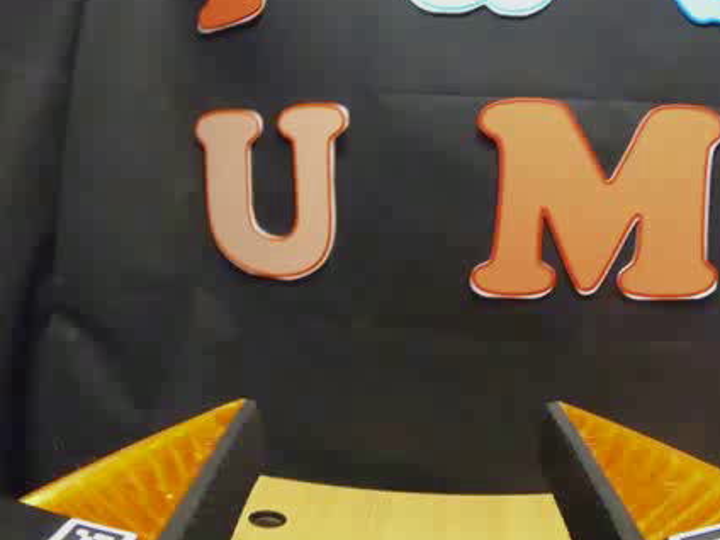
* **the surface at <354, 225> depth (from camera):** 790 millimetres.
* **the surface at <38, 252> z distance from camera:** 848 millimetres.
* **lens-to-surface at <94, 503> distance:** 92 millimetres.
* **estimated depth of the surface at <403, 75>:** 741 millimetres.
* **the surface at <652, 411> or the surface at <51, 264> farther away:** The surface at <51, 264>.
